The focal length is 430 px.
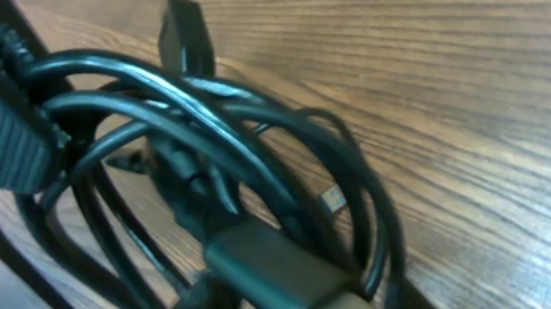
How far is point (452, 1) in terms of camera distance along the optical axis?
9.79 inches

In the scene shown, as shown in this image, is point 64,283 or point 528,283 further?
point 64,283

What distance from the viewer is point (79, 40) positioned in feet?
1.70

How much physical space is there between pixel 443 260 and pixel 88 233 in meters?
0.29

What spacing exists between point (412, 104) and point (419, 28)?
5.2 centimetres

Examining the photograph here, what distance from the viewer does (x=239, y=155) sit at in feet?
0.30

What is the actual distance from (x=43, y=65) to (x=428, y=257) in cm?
18.7

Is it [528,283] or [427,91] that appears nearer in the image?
[528,283]

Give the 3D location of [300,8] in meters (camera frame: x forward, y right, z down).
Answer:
(0.323, 0.020, -0.111)

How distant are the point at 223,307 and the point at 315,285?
17 millimetres

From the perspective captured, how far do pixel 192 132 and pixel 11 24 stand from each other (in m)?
0.04

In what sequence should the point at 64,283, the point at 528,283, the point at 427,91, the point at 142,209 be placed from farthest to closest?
the point at 64,283, the point at 142,209, the point at 427,91, the point at 528,283

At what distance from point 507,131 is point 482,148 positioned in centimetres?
1.5

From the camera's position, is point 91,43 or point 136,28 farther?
point 91,43

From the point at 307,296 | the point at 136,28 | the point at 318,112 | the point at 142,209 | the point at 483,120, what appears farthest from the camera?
the point at 136,28

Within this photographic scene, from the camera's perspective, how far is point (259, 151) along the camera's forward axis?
0.09 m

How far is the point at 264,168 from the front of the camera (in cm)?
9.0

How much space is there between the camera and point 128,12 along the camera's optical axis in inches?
18.59

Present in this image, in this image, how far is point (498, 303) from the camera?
0.19 meters

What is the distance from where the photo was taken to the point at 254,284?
0.262 ft

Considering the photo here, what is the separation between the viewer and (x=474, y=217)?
0.674 feet

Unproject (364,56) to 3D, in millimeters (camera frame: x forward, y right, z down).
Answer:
(274, 58, -64)

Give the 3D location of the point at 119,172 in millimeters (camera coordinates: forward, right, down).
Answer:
(384, -132, 15)
